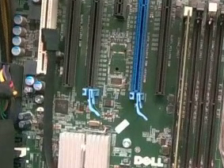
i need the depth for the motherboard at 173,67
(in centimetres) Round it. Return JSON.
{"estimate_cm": 28}

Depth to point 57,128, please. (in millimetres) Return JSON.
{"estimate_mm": 293}

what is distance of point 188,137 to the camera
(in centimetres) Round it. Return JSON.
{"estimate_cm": 27}

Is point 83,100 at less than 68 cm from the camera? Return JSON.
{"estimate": true}

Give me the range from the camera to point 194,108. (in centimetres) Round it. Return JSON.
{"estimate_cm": 27}

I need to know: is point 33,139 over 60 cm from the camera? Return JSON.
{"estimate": false}

